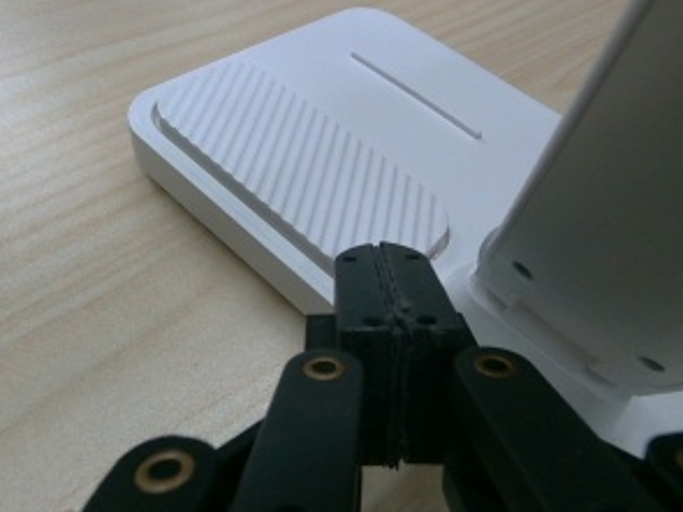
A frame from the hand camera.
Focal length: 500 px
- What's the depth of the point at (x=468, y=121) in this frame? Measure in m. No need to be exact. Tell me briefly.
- The range from the camera to the point at (x=468, y=121) is 0.17 meters.
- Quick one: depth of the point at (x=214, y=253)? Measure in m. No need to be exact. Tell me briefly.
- The distance between the lens and the point at (x=214, y=253) is 0.14 meters.
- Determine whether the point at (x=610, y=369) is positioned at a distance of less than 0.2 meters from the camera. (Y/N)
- Y.
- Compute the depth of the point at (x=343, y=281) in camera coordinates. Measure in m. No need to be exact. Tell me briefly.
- The distance between the lens and the point at (x=343, y=281) is 0.09 meters.
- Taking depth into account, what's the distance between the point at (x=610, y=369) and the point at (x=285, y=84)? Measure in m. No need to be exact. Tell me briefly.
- The point at (x=610, y=369) and the point at (x=285, y=84) are 0.13 meters apart.
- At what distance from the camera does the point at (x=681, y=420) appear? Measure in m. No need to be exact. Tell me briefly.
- The point at (x=681, y=420) lies at roughly 0.11 meters from the camera.
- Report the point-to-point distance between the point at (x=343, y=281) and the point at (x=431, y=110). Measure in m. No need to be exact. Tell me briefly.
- The point at (x=343, y=281) and the point at (x=431, y=110) are 0.10 meters apart.
